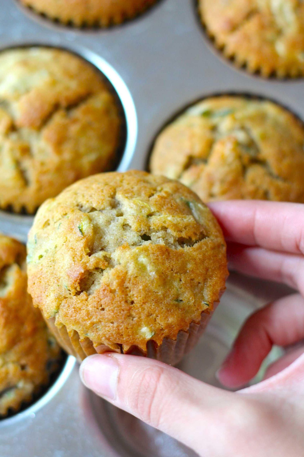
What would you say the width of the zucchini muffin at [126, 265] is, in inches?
2.7 in
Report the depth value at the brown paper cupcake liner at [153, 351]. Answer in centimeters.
22.8 cm
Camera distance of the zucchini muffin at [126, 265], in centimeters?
21.3 cm
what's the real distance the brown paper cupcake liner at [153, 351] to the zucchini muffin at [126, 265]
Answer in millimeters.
36 mm
